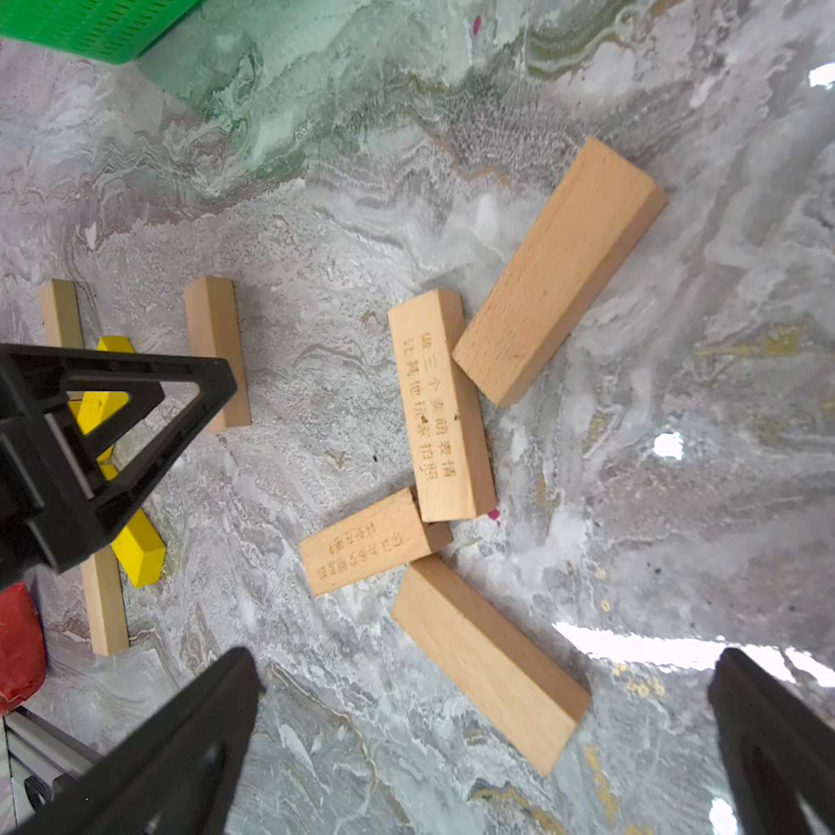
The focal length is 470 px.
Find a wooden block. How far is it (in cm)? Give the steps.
Location: (605, 204)
Edge pixels: (517, 250), (590, 303)
Size in the image = √((590 − 517)² + (303 − 250)²) = 90 px
Real size ≈ 2.7 cm
Depth = focal length × real size ÷ size in the image = 470 × 2.7 ÷ 90 = 14.1 cm
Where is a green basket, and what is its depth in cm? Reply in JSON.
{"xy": [109, 30], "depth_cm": 25.1}
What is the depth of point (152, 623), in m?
0.33
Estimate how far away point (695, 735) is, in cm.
13.8
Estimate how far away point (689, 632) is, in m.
0.14
